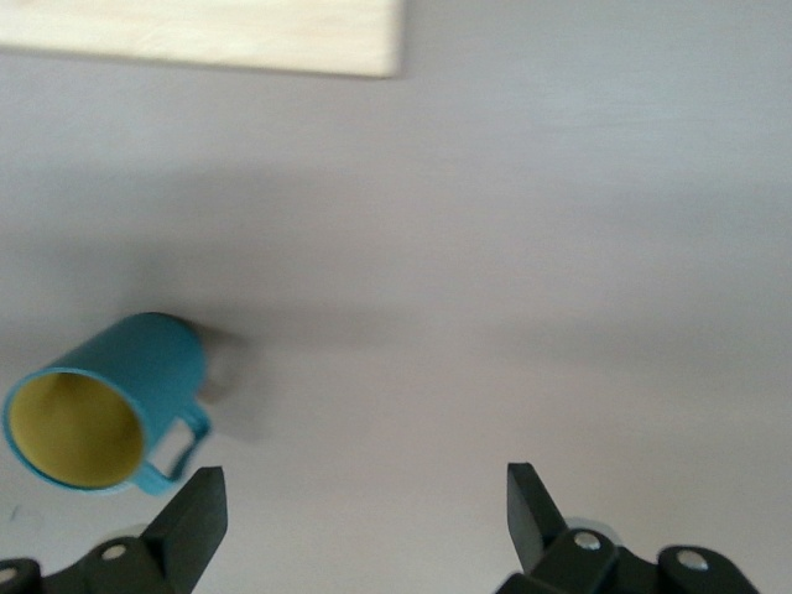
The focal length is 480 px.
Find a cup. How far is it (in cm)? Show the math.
Position in the image: (87, 420)
Endpoints: (77, 346), (163, 492)
Span in pixels = √((163 - 77)² + (492 - 346)²) = 169 px
Physical span ≈ 10.8 cm
Distance = focal length · physical span / span in pixels = 480 · 10.8 / 169 = 30.7 cm
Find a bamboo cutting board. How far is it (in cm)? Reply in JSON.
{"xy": [314, 36], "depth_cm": 27.9}
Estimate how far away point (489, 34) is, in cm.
28.7
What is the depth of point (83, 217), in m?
0.318
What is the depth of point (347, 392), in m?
0.363
